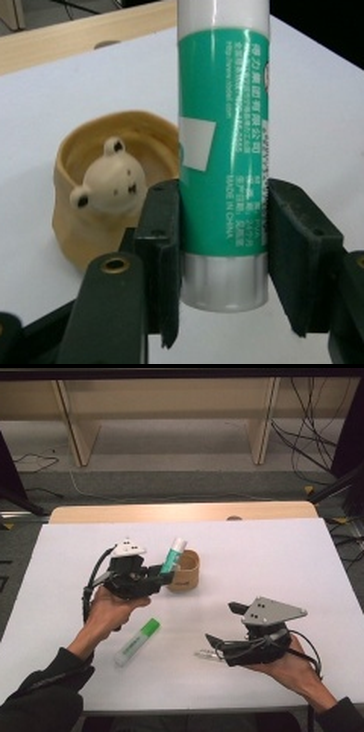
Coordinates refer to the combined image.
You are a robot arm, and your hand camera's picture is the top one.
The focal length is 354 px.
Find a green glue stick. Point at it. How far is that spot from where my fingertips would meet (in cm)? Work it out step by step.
Where the fingertips would meet: pixel (223, 207), depth ≈ 11.4 cm
Green glue stick: pixel (223, 142), depth ≈ 7.8 cm
Ahead = object depth - fingertip depth = 7.8 - 11.4 = -3.6 cm
Right of the fingertips ≈ -0.3 cm
Down from the fingertips ≈ -1.7 cm
Distance = √(ahead² + right² + down²) = √((-3.6)² + (-0.3)² + (-1.7)²) = 4.0 cm
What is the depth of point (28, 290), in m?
0.213
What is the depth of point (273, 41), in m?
0.478
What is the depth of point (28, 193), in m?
0.256
